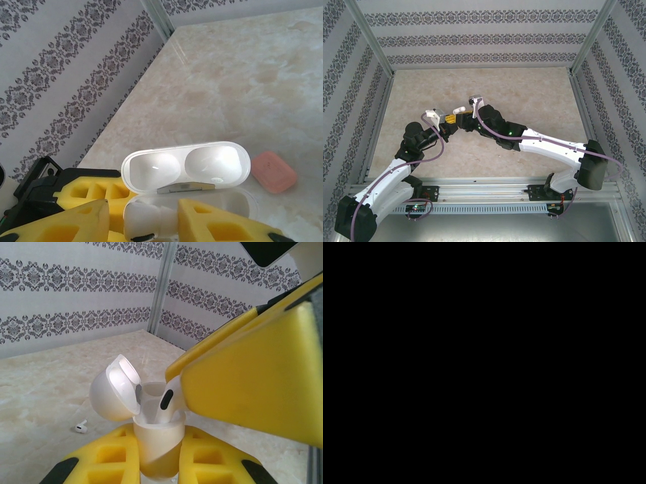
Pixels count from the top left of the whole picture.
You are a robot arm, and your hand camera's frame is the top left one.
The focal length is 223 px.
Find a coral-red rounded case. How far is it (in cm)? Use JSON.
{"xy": [273, 171], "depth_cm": 30.9}
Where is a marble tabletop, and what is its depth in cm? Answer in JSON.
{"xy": [232, 73], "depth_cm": 48.5}
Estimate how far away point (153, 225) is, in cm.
8.1
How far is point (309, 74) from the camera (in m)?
0.385
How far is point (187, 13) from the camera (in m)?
0.684
